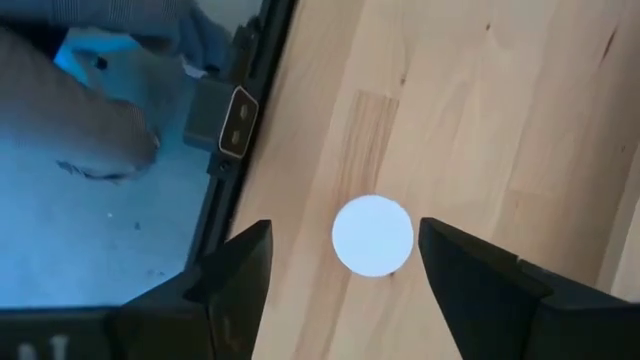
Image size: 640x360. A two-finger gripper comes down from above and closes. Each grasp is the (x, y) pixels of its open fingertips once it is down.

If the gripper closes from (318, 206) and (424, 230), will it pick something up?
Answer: Yes

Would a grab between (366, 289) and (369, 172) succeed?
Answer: Yes

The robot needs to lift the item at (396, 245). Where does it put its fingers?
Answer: [[323, 255], [415, 204]]

